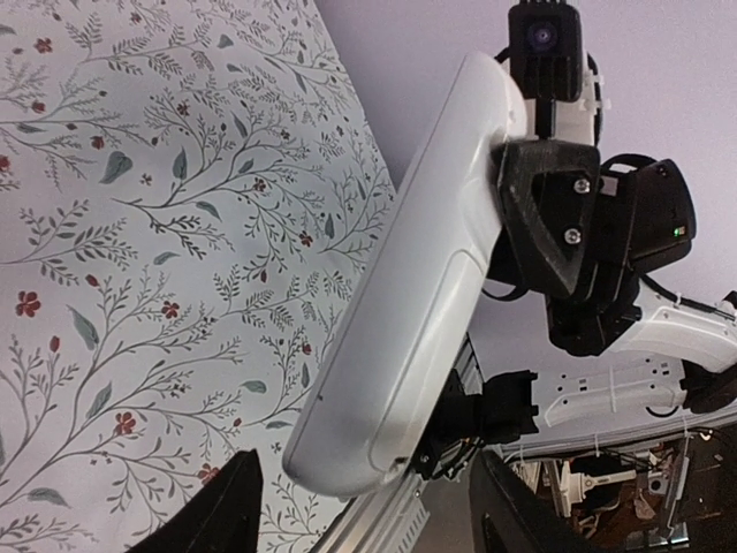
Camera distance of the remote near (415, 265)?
9.3 centimeters
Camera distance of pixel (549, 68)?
15.5 centimeters
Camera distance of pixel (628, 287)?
23.9 centimeters
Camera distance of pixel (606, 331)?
25.7 centimeters
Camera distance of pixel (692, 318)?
27.0 centimeters
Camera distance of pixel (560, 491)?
106.4 centimeters
